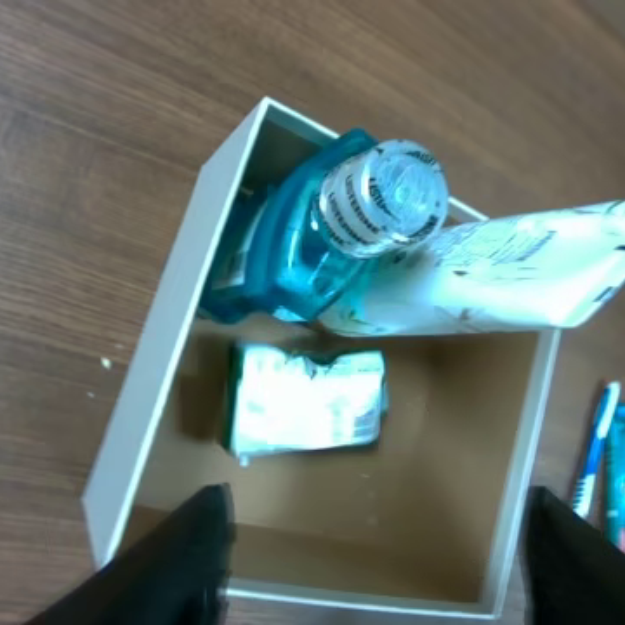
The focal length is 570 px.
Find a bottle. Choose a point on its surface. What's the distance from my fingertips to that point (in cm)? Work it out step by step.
Where the fingertips would meet: at (373, 513), depth ≈ 9.5 cm
Bottle: at (356, 205), depth ≈ 17.1 cm
Ahead = object depth − fingertip depth = 17.1 − 9.5 = 7.6 cm
Right of the fingertips ≈ -0.6 cm
Down from the fingertips ≈ -6.6 cm
Straight-line distance = √(ahead² + right² + down²) = √(7.6² + (-0.6)² + (-6.6)²) = 10.1 cm
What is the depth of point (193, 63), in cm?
31.1
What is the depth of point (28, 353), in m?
0.266
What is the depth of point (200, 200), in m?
0.272
